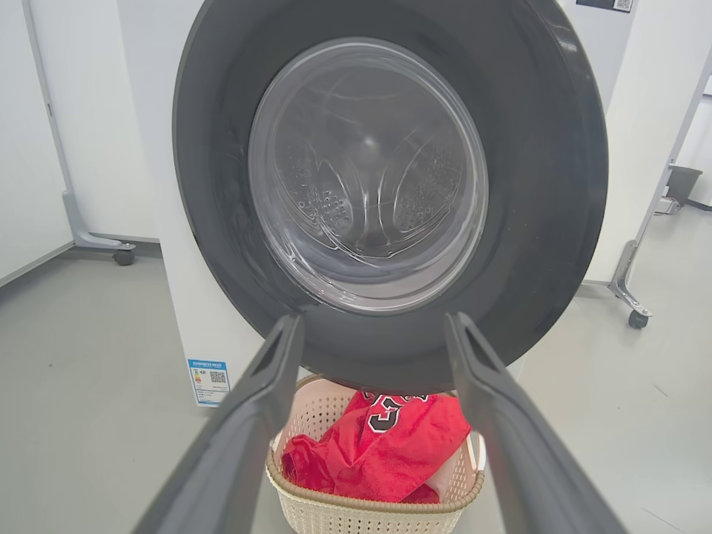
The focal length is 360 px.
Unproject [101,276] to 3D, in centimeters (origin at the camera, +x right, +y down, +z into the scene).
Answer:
(-70.6, 2.6, 102.1)

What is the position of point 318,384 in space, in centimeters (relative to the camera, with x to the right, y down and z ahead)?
(-5.7, 18.7, 56.8)

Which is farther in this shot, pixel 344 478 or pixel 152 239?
pixel 152 239

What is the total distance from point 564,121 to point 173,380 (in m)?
0.73

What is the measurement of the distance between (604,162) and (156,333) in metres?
0.87

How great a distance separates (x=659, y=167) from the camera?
1018 mm

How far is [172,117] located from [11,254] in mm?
844

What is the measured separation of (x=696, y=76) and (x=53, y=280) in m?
1.81

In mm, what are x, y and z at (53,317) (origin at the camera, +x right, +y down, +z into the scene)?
(-692, 115, 828)

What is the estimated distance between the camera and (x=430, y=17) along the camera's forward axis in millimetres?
312

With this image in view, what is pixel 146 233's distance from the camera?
113.9cm

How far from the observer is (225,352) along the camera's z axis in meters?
0.62

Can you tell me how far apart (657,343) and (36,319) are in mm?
1565

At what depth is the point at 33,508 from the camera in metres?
0.45

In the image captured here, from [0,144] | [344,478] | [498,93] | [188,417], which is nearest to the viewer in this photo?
[498,93]

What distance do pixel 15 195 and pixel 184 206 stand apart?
2.553ft

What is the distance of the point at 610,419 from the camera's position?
2.271 feet

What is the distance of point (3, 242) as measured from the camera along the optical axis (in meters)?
0.92

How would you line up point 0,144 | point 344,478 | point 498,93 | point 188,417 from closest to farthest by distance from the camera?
point 498,93, point 344,478, point 188,417, point 0,144

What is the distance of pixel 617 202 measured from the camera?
3.492ft

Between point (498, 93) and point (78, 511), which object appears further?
point (78, 511)

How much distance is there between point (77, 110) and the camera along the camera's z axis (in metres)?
1.00

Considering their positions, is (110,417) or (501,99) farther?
(110,417)
